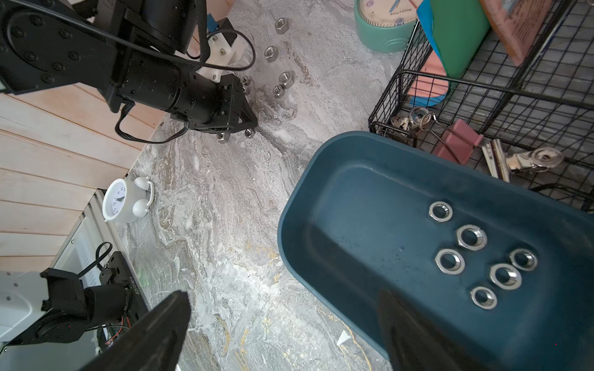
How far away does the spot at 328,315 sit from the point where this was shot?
Approx. 0.257 metres.

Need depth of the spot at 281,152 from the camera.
Approx. 0.344 metres.

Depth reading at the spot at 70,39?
Approx. 0.154 metres.

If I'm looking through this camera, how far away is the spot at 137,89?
Approx. 0.204 metres.

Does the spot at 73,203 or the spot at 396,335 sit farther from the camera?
The spot at 73,203.

